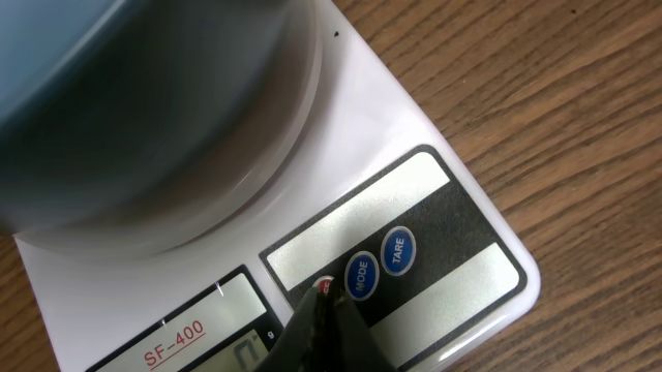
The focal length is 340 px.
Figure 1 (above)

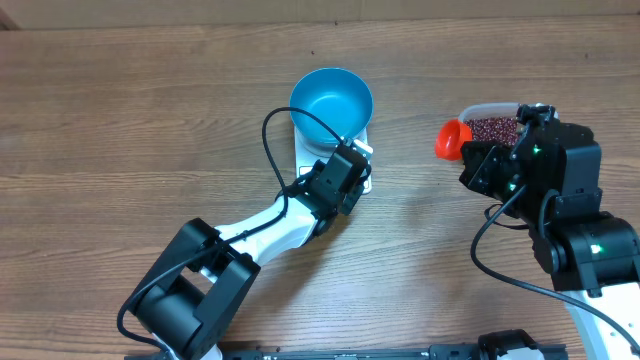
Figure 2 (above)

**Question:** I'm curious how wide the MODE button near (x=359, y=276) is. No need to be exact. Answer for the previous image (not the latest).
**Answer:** 1 cm

